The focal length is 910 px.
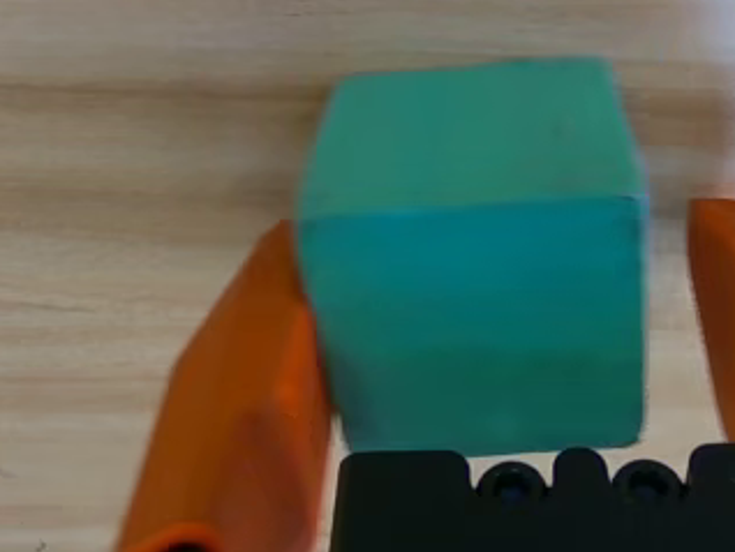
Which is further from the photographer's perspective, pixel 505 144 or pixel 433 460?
pixel 505 144

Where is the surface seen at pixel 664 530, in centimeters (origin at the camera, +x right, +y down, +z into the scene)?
(2.4, 2.0, 7.3)

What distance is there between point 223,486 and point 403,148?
4.5cm

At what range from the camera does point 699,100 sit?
133 millimetres

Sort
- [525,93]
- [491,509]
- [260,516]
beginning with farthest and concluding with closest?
[525,93], [260,516], [491,509]

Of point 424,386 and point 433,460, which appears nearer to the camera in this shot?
point 433,460

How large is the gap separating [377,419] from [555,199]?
0.037 m

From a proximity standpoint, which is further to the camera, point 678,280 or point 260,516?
point 678,280

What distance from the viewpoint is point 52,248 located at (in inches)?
6.40

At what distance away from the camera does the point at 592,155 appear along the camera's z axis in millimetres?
107

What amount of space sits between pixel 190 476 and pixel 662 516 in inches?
1.82

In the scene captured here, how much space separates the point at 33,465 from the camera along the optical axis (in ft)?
0.645

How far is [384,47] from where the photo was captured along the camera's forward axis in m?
0.133

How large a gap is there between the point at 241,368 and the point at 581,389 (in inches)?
1.65

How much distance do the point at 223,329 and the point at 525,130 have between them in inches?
1.75

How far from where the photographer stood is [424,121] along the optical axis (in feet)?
0.388

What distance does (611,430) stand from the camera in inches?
4.64

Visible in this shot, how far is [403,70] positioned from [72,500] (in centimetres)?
12.2

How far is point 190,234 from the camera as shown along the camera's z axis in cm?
15.8

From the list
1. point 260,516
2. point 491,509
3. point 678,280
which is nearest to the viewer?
point 491,509

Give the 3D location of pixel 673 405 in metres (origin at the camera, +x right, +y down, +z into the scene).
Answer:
(0.058, 0.025, 0.170)

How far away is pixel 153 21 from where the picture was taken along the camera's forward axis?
0.443 ft

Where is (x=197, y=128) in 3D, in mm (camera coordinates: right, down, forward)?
(-27, -23, 145)
